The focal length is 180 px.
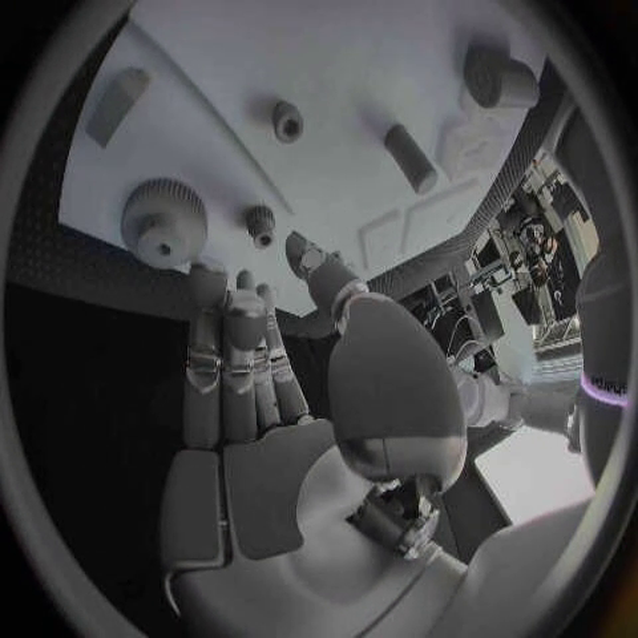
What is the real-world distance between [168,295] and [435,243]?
1.383 feet

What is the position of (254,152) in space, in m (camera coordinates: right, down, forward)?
(-0.030, -0.068, 0.073)

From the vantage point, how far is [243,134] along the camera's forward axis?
0.209ft

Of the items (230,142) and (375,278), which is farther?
(375,278)

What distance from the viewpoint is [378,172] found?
4.40 inches

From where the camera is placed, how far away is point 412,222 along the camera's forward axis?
0.639 feet

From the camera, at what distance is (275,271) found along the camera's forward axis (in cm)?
20.5

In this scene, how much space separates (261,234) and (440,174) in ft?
0.59

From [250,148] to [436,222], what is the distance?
255 mm

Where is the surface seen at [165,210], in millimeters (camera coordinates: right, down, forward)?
(-84, -49, 73)

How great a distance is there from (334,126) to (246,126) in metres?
0.04

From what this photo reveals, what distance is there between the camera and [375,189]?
0.13 metres

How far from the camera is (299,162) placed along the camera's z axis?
0.293 ft

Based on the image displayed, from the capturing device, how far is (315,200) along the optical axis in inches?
4.77

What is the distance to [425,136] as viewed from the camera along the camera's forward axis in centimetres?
9.2

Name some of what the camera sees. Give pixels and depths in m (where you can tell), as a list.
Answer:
- large gear [162, 219]: 0.074 m
- small gear [259, 222]: 0.115 m
- board [346, 55]

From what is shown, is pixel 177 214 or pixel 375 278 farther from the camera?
pixel 375 278
